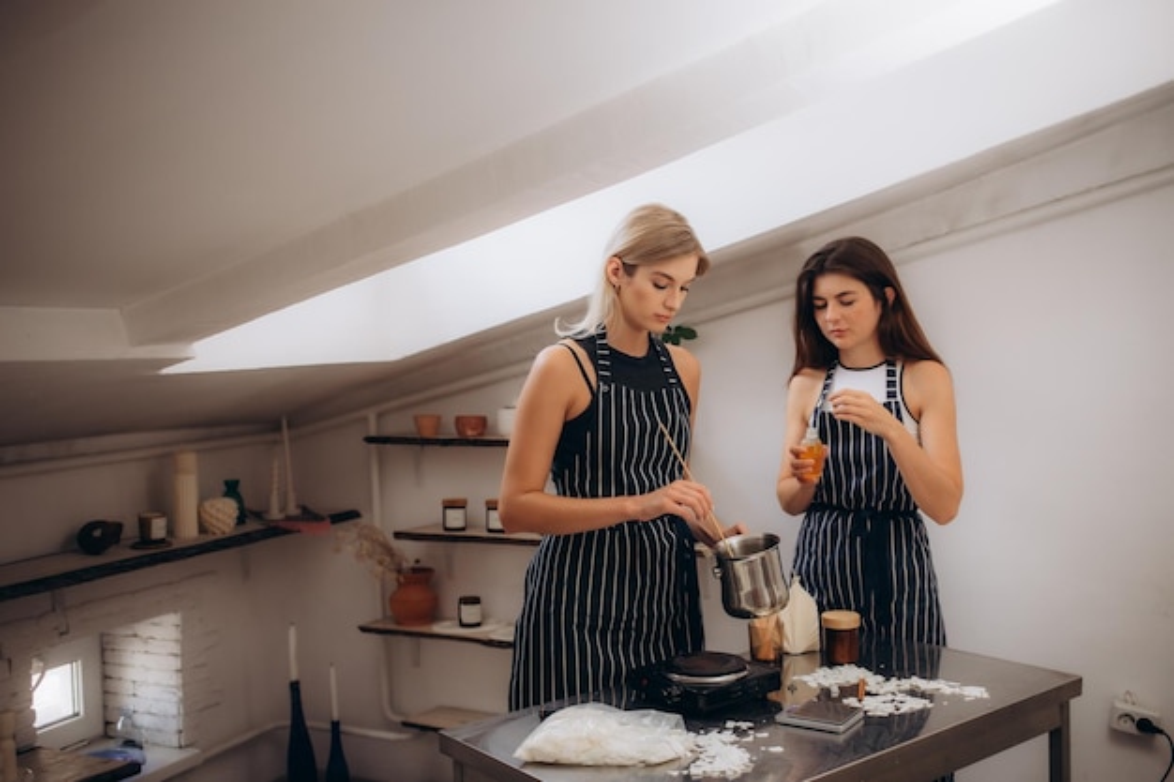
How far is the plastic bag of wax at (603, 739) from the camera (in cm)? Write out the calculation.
Edge pixels: (515, 749), (694, 748)
True size ≈ 29.8 cm
Apparent size = sqrt((694 - 515)^2 + (749 - 748)^2) = 179 px
Focal length ≈ 1050 px
Distance from the camera = focal length * true size / apparent size = 1050 * 29.8 / 179 = 174.8 cm
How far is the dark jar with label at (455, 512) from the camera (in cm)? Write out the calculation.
Edge pixels: (454, 498), (454, 532)
True size ≈ 13.6 cm
Apparent size = 532 - 498 = 34 px
Distance from the camera = focal length * true size / apparent size = 1050 * 13.6 / 34 = 420.0 cm
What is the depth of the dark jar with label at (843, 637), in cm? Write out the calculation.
Edge pixels: (839, 609), (839, 665)
True size ≈ 12.0 cm
Apparent size = 665 - 609 = 56 px
Distance from the camera = focal length * true size / apparent size = 1050 * 12.0 / 56 = 225.0 cm
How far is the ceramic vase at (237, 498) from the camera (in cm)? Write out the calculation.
Edge pixels: (229, 478), (240, 525)
True size ≈ 19.8 cm
Apparent size = sqrt((240 - 229)^2 + (525 - 478)^2) = 48 px
Distance from the camera = focal length * true size / apparent size = 1050 * 19.8 / 48 = 433.1 cm
